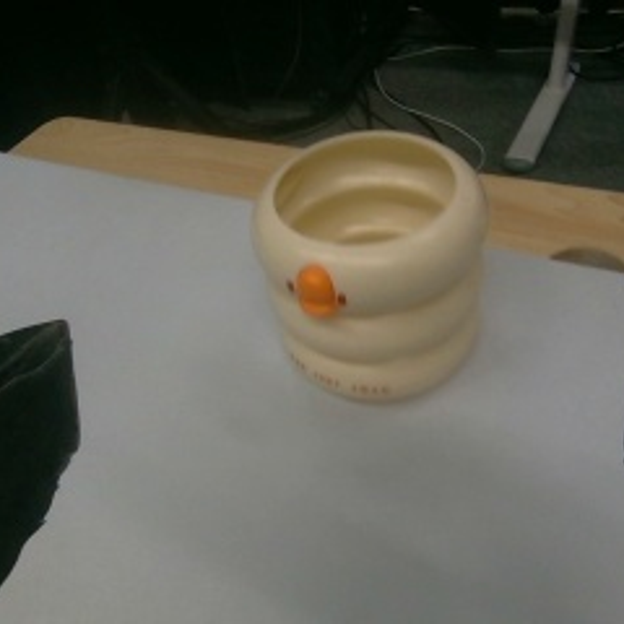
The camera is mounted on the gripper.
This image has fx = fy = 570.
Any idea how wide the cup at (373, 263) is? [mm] Somewhere near 91 millimeters.
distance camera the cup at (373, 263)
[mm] 215 millimeters or so.
